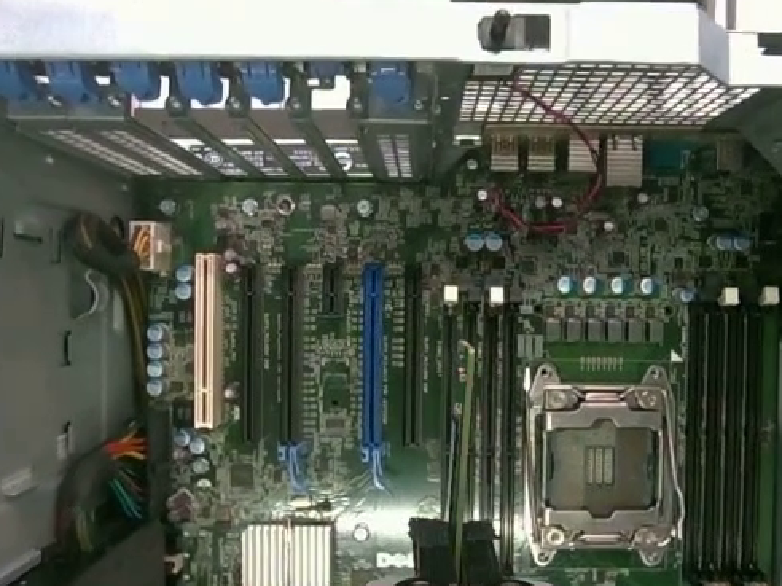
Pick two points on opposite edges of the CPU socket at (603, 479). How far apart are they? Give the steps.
Physical size: about 8.2 cm
Edge pixels: (603, 386), (603, 546)
Size in pixels = 546 - 386 = 160 px
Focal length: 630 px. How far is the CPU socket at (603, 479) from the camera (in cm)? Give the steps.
Distance from the camera = focal length * physical size / size in pixels = 630 * 8.2 / 160 = 32.3 cm
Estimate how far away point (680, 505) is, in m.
0.31
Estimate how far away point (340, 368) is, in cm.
31.9
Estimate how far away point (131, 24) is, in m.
0.17
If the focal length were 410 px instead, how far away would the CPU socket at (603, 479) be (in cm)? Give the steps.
Distance from the camera = focal length * physical size / size in pixels = 410 * 8.2 / 160 = 21.0 cm
